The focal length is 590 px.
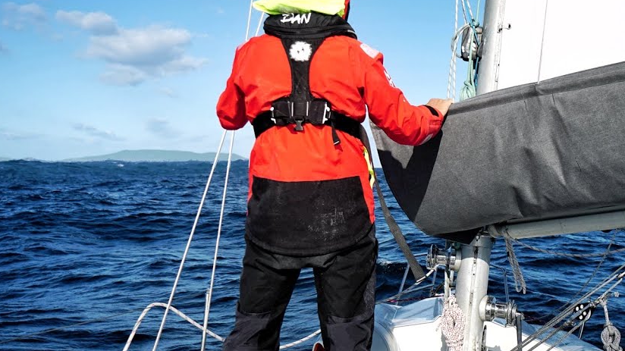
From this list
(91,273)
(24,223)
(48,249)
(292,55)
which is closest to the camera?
(292,55)

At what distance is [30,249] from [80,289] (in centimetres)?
420

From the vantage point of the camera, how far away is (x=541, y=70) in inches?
101

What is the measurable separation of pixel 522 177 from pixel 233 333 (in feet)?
4.19

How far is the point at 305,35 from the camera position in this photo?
83.7 inches

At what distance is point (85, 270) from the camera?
33.5 ft

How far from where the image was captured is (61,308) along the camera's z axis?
25.2 ft

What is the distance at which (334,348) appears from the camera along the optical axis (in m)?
2.24

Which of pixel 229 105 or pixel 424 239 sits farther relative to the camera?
pixel 424 239

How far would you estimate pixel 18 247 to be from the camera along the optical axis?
12.4m

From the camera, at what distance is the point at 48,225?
622 inches

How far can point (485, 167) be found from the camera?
2421 millimetres

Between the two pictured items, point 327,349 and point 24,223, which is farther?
point 24,223

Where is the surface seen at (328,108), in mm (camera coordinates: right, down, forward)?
(54, -235, 2122)

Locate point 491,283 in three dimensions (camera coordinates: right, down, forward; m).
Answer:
(2.47, 1.48, 8.15)

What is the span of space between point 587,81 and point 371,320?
3.86ft

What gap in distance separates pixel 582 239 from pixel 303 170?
418 inches

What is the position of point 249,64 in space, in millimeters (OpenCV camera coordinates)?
(-227, -399, 2174)

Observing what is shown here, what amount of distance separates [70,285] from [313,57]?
8139 millimetres

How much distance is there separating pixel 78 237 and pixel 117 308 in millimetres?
7030

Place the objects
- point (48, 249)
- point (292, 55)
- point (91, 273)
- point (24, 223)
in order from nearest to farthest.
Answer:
point (292, 55)
point (91, 273)
point (48, 249)
point (24, 223)

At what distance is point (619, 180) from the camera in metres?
2.18
